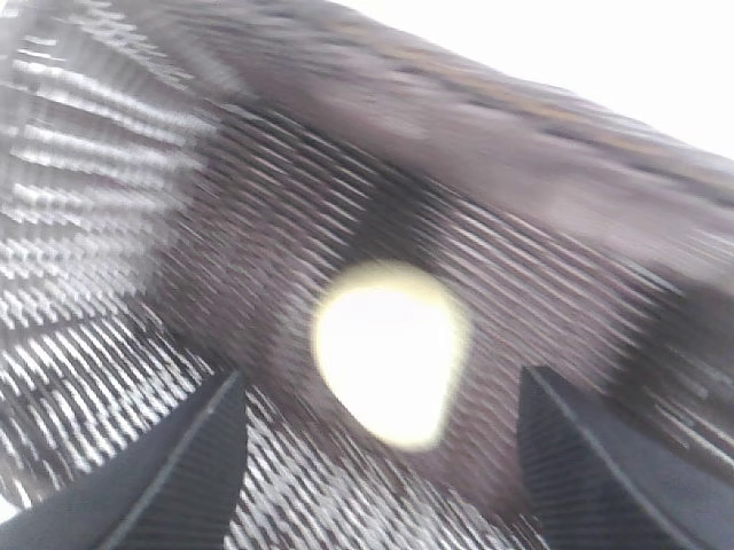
The z-distance from the camera to the point at (281, 177) is 255 millimeters.
The distance of the point at (209, 324) from the point at (556, 480) is about 193 millimeters.
Measured from the camera, the farther of the point at (627, 462) and the point at (220, 296) is the point at (220, 296).
Of the point at (556, 480) and the point at (228, 301), the one nearer the lens is the point at (556, 480).
Looking through the camera, the point at (271, 123) is about 256 millimeters away.
From the viewpoint of this photo, the point at (209, 324) is 259 millimeters away.
